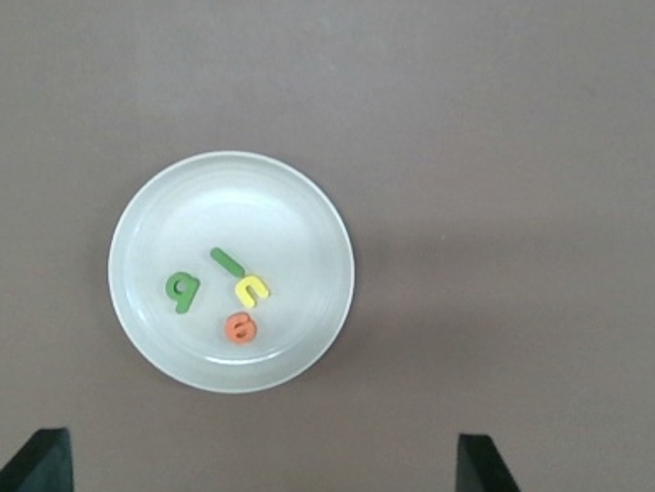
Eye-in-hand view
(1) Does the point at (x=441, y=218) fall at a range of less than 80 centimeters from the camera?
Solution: Yes
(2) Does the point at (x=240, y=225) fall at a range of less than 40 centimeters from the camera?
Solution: No
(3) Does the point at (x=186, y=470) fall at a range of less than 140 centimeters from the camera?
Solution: Yes
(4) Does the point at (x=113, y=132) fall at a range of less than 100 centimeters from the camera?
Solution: Yes
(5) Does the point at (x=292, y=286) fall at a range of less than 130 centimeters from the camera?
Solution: Yes
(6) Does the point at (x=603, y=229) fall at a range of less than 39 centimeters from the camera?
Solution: No
